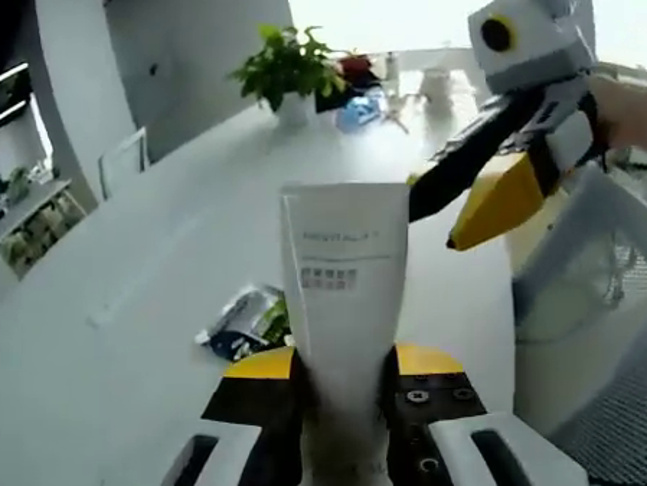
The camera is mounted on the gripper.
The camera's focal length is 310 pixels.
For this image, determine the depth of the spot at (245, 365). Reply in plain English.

9.5cm from the camera.

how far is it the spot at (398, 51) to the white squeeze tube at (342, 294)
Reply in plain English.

Roughly 225.1cm in a straight line.

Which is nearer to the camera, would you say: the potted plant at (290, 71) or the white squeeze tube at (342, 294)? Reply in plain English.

The white squeeze tube is closer.

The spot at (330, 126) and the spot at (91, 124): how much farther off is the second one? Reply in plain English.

94.2cm, approximately.

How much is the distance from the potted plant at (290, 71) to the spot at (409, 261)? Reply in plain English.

Roughly 76.2cm in a straight line.

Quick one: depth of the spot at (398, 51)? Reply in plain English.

I'd say 180.3cm.

